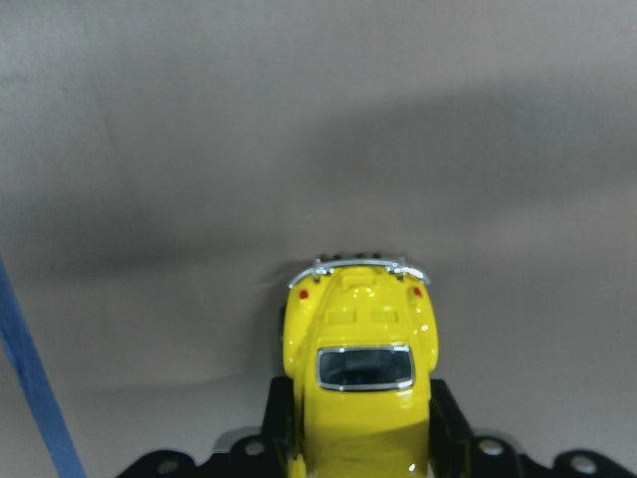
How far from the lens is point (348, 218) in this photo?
0.145 meters

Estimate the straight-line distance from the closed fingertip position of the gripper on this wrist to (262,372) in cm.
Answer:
3.5

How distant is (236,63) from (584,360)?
0.154m

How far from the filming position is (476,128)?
137 mm

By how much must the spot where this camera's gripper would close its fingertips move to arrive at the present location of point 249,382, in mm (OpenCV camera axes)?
(-38, -7, 3)

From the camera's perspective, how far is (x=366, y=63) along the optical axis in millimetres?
131

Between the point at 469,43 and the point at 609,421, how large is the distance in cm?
14.7

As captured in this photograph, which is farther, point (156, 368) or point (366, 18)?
point (156, 368)

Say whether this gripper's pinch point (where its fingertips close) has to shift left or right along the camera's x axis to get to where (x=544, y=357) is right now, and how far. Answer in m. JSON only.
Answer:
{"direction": "right", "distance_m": 0.067}

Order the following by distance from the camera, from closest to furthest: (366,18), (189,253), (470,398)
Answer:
1. (366,18)
2. (189,253)
3. (470,398)

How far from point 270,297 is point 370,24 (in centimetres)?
8.9

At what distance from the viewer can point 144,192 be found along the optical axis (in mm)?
141

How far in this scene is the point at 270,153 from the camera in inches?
5.45

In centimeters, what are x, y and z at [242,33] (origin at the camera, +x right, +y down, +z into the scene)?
(-2.2, -5.7, 12.8)

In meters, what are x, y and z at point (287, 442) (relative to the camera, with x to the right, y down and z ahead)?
(-0.010, 0.055, 0.124)

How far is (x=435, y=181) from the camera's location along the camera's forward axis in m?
0.142

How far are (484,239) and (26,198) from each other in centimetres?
14.4

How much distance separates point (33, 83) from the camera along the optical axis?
13.1 centimetres

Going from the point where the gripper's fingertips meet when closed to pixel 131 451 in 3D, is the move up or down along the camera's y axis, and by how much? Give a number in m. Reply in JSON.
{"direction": "down", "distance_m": 0.022}

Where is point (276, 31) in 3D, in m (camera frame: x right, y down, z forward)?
(-0.013, -0.057, 0.128)

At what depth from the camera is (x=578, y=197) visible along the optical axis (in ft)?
0.474

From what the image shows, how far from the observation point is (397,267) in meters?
0.146

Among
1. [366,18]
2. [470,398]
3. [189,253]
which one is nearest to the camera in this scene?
[366,18]

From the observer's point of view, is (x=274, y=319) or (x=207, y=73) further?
(x=274, y=319)

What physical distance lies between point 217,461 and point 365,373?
46 millimetres

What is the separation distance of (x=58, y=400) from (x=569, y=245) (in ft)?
0.606

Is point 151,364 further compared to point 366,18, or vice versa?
point 151,364
